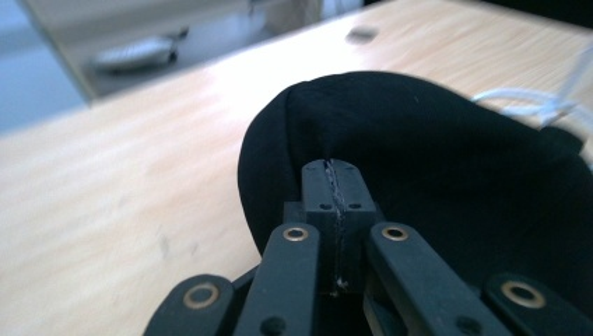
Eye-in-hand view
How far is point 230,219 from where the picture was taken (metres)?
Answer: The range from the camera to point 230,219 is 0.262 metres.
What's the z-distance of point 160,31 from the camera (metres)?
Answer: From the viewpoint of this photo, point 160,31 is 1.234 metres away.
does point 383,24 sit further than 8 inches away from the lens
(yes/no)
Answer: Yes.
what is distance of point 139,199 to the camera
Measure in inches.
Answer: The z-distance from the camera to point 139,199 is 11.2 inches.
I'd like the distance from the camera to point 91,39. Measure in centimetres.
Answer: Point 91,39 sits 110.9 centimetres from the camera.
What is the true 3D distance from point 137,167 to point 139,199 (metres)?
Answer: A straight line from point 137,167 to point 139,199 would be 0.048 metres long.
